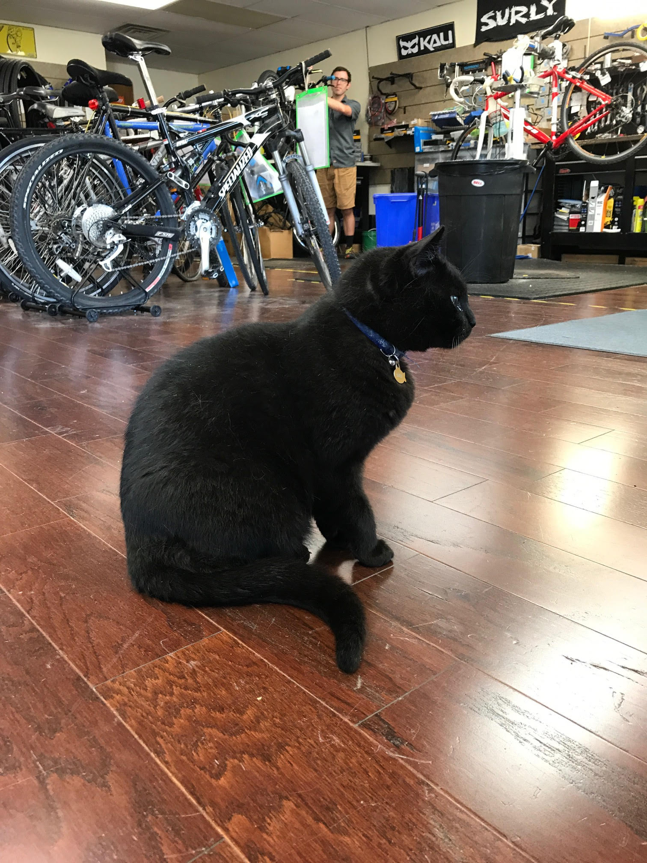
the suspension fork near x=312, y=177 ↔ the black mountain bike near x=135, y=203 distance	0.84 m
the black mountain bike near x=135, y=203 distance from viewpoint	4.29 m
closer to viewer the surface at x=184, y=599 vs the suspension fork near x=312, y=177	The surface at x=184, y=599
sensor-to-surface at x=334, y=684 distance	2.07 m
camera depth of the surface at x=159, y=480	2.19 m
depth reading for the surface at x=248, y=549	2.21 m
